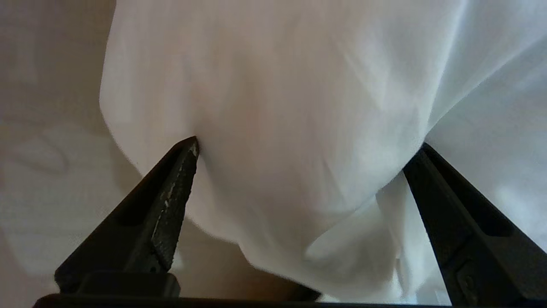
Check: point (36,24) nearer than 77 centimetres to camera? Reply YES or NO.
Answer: YES.
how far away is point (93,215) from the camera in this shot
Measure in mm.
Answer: 523 millimetres.
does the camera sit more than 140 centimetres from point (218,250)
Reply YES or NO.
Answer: NO.
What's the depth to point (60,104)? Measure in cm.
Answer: 52.5 centimetres.
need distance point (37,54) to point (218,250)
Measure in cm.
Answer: 52.4 centimetres.
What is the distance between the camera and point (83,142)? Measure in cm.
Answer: 53.2 centimetres.
